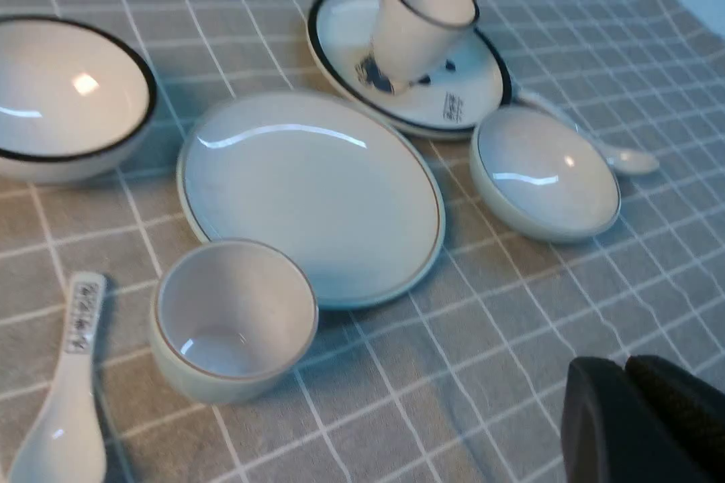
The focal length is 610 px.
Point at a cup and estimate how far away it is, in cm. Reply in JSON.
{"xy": [235, 304], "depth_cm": 32.0}
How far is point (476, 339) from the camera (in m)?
0.400
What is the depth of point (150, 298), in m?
0.334
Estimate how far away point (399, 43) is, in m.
0.470
